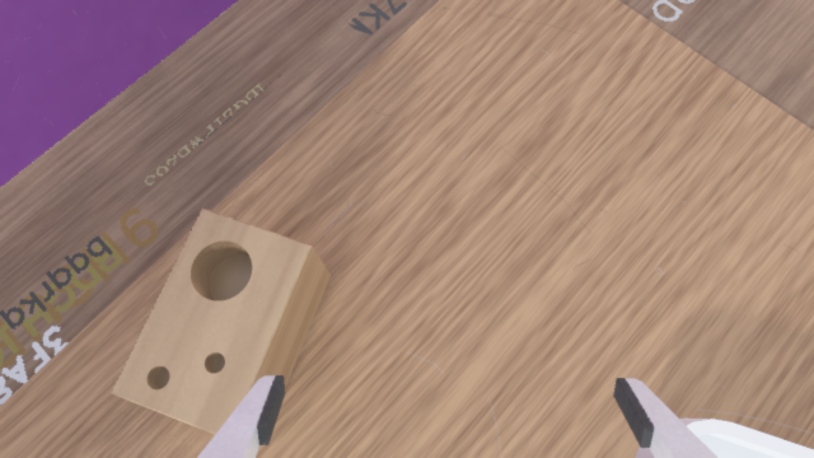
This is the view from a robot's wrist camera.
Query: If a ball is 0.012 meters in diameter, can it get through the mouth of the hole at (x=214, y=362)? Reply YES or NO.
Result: NO.
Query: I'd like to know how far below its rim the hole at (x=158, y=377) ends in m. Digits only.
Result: 0.006
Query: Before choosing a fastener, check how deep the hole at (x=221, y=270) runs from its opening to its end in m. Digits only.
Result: 0.016
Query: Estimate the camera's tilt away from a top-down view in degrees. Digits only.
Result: 18
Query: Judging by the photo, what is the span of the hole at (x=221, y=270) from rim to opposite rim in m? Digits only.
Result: 0.019
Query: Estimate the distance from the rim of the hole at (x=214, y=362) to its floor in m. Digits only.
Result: 0.006
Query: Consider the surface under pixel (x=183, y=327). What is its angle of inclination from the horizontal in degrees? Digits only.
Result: 0
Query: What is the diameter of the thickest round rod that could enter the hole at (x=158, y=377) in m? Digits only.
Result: 0.007
